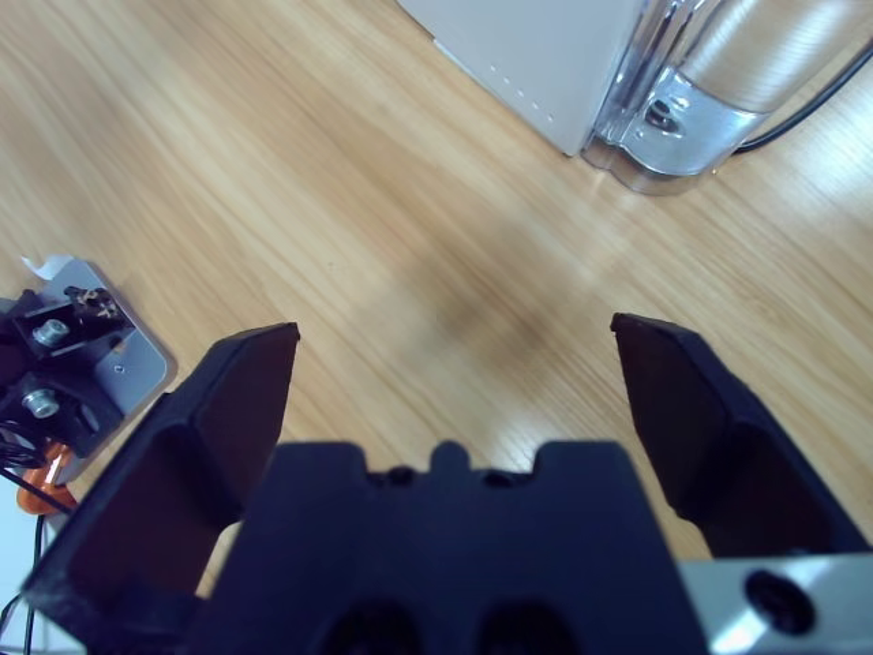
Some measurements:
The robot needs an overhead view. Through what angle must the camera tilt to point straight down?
11°
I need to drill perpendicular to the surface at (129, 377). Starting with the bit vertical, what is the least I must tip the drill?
1°
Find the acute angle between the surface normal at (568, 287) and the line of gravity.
0°
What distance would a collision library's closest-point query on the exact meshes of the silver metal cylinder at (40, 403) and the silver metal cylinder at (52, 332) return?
23mm
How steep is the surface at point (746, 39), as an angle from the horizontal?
86°
